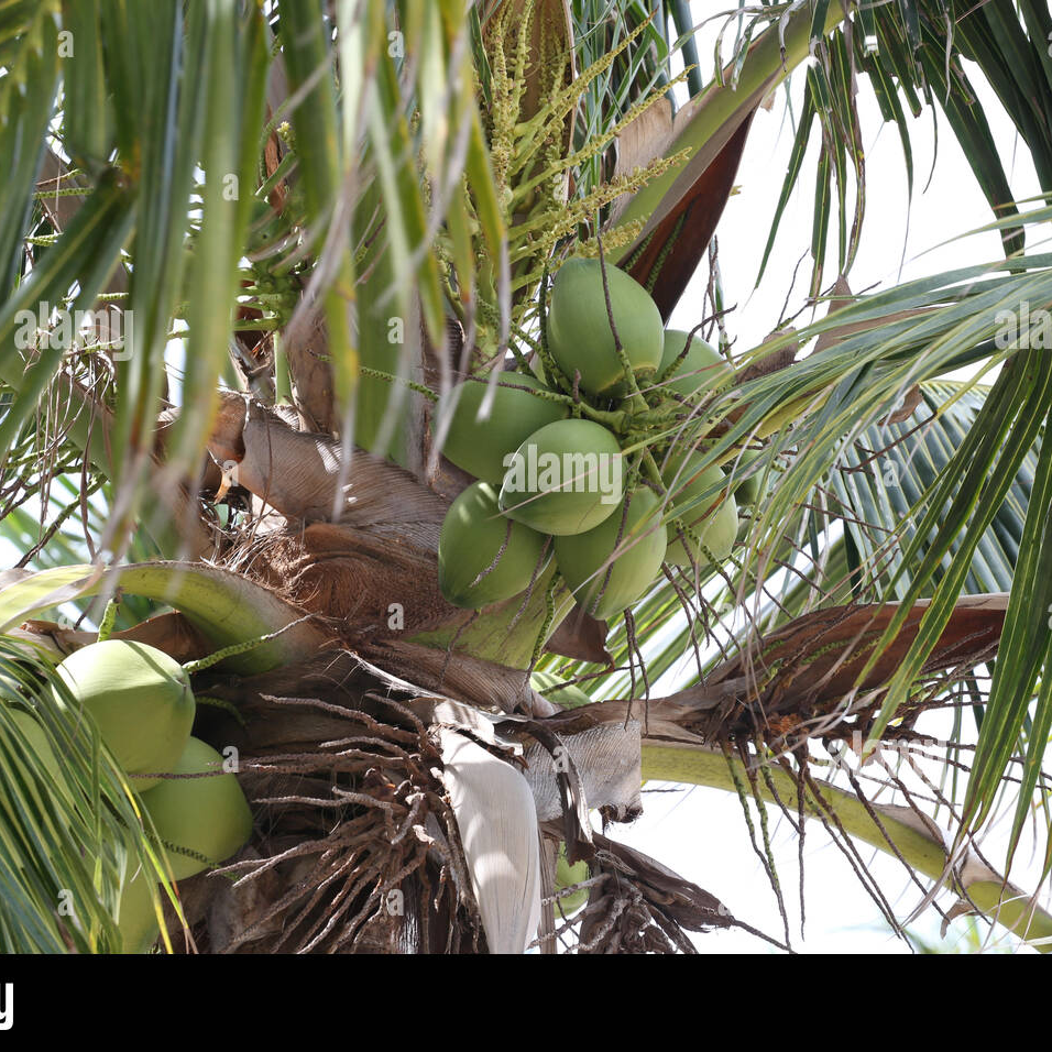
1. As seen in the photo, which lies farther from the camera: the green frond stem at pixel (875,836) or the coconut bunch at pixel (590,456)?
The green frond stem.
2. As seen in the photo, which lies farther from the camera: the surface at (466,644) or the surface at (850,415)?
The surface at (466,644).
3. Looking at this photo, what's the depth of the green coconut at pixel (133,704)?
3.03 meters.
